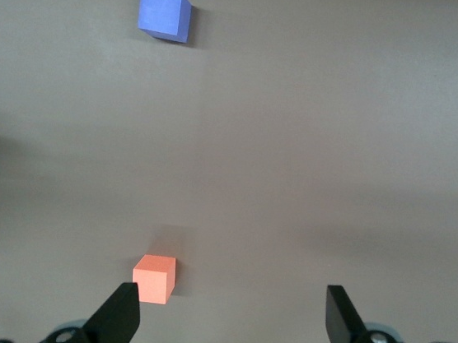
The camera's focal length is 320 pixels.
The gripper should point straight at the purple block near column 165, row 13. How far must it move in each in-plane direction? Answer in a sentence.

12.0 centimetres left and 26.0 centimetres up should do it.

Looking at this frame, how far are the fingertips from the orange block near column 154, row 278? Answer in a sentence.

The gap is 44.5 centimetres.

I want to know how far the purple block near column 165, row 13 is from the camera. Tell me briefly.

Somewhere near 46.5 centimetres.

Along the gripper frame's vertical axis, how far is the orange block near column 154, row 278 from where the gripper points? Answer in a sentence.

The up/down move of the end effector in its own frame that lines it up with the orange block near column 154, row 278 is 16.7 centimetres down.

